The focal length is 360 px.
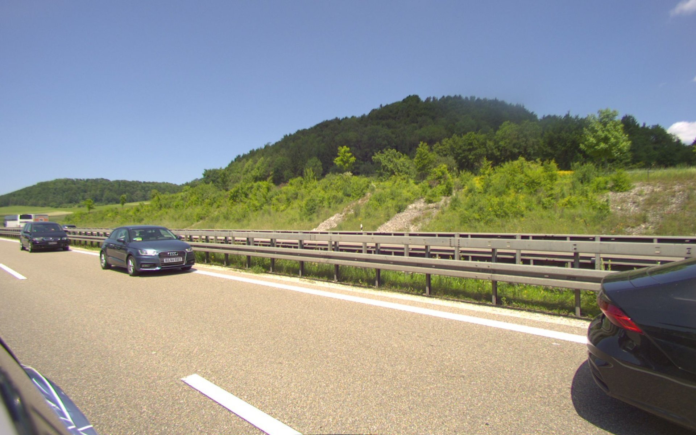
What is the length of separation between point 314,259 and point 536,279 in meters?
5.10

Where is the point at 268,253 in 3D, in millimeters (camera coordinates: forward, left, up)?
(10535, 2164, -1064)

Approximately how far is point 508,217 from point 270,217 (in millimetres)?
32967

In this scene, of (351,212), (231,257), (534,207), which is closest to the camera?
(231,257)

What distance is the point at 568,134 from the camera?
7169 cm

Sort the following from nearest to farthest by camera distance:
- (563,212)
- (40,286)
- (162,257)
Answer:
(40,286), (162,257), (563,212)

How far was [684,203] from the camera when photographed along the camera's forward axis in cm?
2369

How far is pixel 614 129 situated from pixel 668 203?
956 cm

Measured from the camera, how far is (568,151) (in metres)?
70.1

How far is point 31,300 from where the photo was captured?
7.00 meters

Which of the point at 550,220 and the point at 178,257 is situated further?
the point at 550,220

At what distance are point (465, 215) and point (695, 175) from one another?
1654 cm

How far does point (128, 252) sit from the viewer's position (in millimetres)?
10305

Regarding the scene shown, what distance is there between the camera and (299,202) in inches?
2041

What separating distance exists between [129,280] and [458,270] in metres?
8.38

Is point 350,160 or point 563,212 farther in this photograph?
point 350,160

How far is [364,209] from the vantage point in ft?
139

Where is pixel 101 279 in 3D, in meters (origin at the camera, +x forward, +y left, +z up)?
(9.73, 6.48, -1.66)

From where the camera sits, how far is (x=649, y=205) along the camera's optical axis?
24897mm

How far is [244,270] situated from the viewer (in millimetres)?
11416

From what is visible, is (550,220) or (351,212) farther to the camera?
(351,212)

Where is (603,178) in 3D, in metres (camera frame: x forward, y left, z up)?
(28.93, -20.86, 2.91)

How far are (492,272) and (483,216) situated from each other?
1005 inches
